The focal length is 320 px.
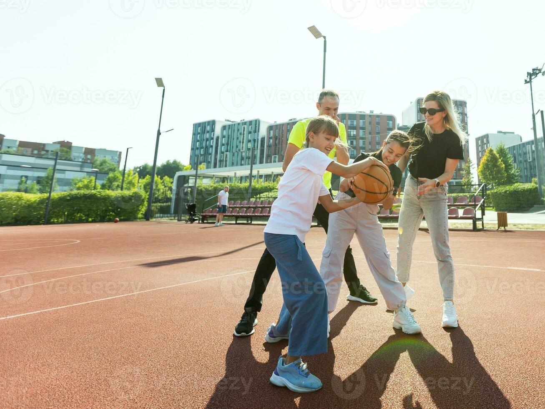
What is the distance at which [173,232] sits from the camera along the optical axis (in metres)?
13.5

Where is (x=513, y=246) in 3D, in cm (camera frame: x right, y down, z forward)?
(634, 111, 859)

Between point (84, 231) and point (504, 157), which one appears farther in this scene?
point (504, 157)

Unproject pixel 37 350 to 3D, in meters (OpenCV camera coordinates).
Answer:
(-1.78, 1.11, 2.40)

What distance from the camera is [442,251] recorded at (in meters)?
3.06

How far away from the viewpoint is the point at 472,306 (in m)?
3.47

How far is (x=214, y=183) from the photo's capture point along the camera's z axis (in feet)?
120

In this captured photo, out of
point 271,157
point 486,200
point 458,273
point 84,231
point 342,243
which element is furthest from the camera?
point 271,157

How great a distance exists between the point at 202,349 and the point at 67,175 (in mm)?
84668

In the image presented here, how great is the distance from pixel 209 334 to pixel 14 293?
122 inches

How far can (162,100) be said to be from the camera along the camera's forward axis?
81.2 ft

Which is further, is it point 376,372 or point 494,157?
point 494,157

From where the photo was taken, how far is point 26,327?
289cm

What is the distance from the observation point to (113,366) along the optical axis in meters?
2.14

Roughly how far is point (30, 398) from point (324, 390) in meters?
1.66

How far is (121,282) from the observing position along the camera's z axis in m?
4.59

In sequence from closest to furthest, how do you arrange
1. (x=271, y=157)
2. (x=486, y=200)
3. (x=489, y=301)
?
(x=489, y=301) < (x=486, y=200) < (x=271, y=157)

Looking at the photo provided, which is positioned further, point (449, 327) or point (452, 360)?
point (449, 327)

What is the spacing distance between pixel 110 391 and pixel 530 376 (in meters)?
2.52

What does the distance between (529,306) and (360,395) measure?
272 cm

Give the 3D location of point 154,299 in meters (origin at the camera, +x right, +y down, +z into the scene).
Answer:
(-1.40, 1.12, 3.74)

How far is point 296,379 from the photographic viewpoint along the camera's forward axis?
1.88 m

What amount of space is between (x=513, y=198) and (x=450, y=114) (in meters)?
21.1
